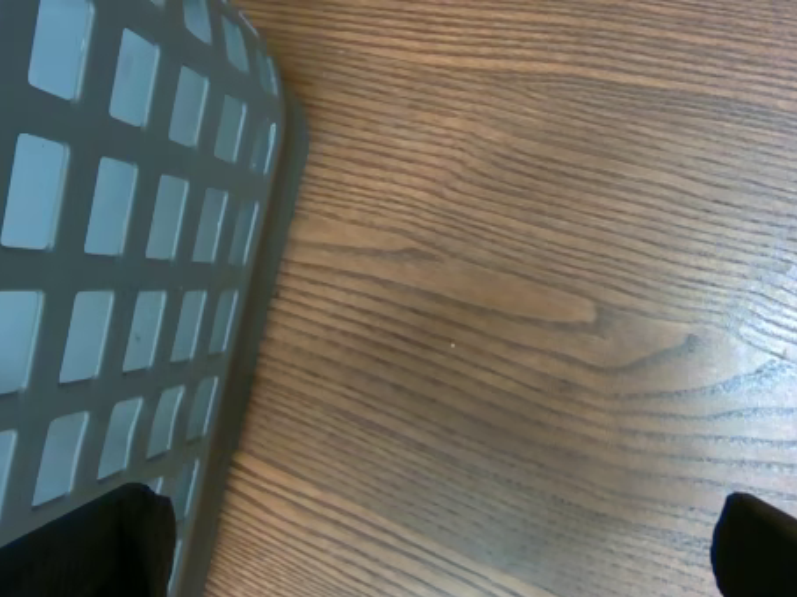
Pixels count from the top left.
**how much up/down does the arm need to go, in the gripper frame, to face the grey basket at column 90, row 129 straight on**
5 centimeters up

**5 centimeters forward along the gripper axis — would that still leave it short of the grey basket at column 90, row 129? Return a boolean.**
True

